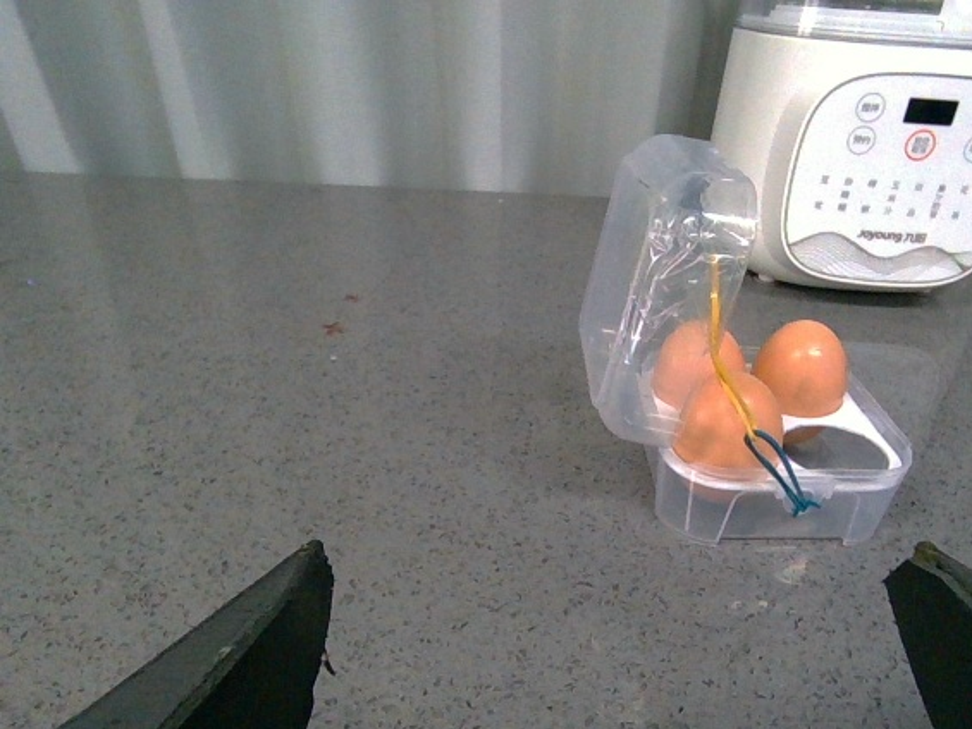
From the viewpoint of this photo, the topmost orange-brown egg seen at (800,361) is 29 centimetres away.
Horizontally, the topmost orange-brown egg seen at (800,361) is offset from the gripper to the right.
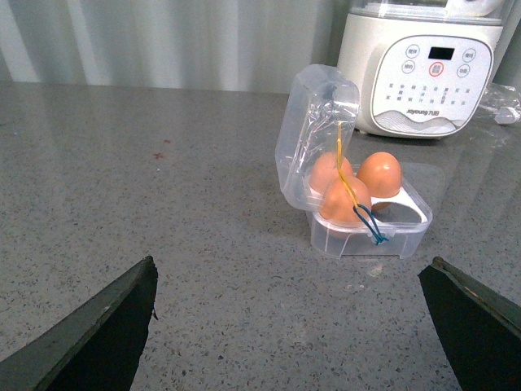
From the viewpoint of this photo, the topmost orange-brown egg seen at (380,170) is 29 centimetres away.
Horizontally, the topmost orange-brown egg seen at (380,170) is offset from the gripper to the right.
